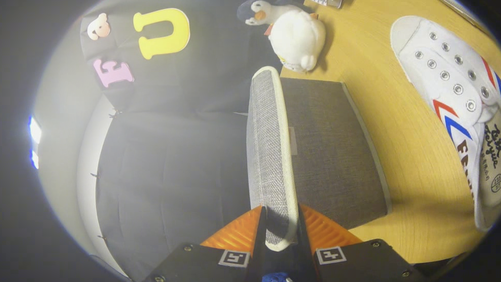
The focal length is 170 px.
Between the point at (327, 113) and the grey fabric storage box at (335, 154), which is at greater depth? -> point at (327, 113)
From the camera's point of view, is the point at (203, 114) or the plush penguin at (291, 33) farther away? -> point at (203, 114)
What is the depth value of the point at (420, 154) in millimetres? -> 120
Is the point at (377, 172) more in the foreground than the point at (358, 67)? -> yes
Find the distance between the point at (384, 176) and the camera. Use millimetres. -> 180
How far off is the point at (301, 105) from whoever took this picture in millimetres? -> 217
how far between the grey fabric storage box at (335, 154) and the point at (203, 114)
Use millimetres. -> 989
